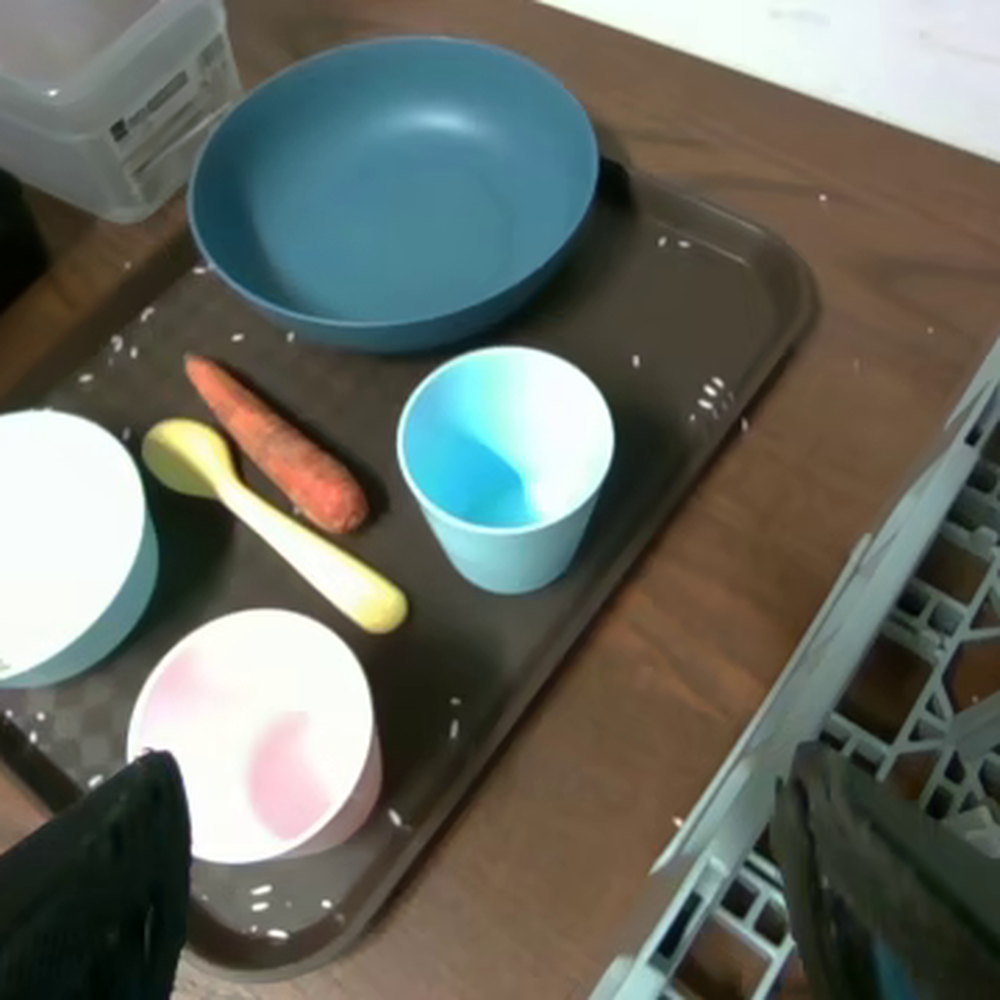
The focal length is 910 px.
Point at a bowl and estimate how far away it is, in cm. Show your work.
Pixel: (398, 170)
Opposite edges: (190, 195), (593, 195)
Apparent size = 593 - 190 = 403 px
Real size: about 19.8 cm
Depth = focal length * real size / apparent size = 910 * 19.8 / 403 = 44.7 cm
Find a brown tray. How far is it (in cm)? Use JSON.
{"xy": [676, 309], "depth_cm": 44.3}
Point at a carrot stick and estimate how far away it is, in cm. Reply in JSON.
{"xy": [304, 470], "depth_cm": 38.6}
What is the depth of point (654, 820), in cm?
33.5
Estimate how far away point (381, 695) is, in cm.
36.3
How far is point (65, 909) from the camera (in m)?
0.071
